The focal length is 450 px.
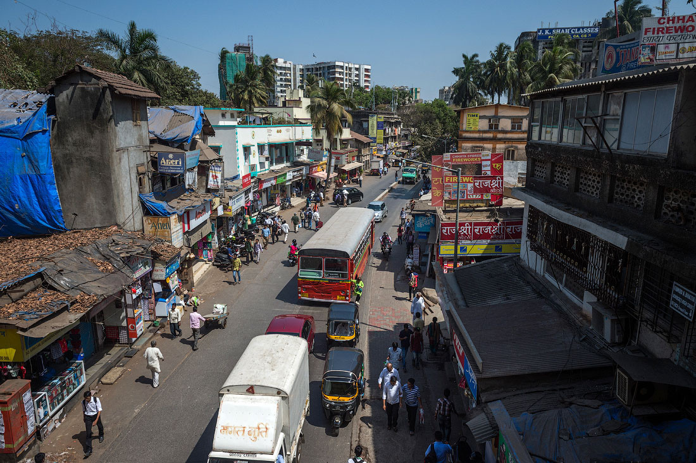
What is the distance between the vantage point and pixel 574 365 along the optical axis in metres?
8.95

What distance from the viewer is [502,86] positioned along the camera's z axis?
5362cm

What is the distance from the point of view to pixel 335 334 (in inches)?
644

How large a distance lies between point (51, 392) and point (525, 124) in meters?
35.6

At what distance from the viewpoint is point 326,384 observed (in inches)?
495

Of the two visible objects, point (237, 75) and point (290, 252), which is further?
point (237, 75)

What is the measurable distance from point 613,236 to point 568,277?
112 inches

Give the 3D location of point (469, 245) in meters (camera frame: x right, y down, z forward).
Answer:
(5.56, 0.62, 20.58)

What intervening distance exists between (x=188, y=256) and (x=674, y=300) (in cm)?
1903

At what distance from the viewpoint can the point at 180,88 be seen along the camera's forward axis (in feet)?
157

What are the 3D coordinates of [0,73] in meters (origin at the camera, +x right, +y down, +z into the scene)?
(-20.24, -9.24, 26.14)

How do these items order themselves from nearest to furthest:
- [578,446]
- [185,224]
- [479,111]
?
[578,446]
[185,224]
[479,111]

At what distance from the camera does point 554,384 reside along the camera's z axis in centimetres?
901

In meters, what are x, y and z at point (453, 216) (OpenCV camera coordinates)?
(5.03, -0.74, 21.42)

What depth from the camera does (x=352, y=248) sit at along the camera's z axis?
2020cm

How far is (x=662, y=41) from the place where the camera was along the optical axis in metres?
8.72

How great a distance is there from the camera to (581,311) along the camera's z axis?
10.8 meters

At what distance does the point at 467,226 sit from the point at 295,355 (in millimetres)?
11548

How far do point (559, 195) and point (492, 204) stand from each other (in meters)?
9.10

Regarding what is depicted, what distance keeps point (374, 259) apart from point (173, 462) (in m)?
20.0

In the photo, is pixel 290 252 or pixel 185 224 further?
pixel 290 252

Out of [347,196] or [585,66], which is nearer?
[347,196]

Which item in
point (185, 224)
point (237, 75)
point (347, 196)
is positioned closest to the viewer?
point (185, 224)
